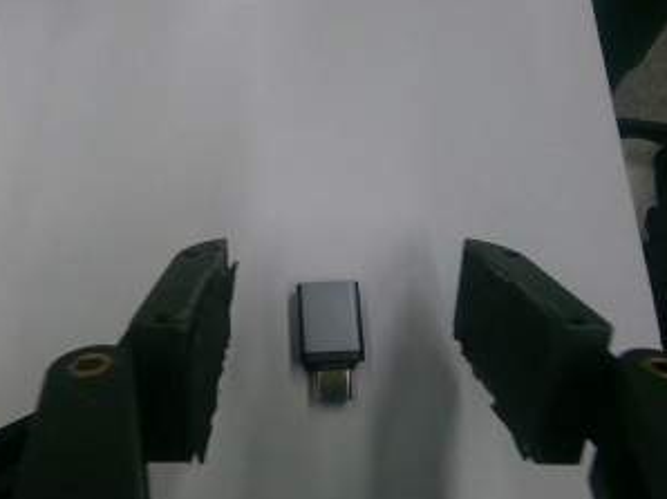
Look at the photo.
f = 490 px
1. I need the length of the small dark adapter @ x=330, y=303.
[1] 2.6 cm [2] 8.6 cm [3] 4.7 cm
1
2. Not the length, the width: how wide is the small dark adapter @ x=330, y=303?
1.3 cm
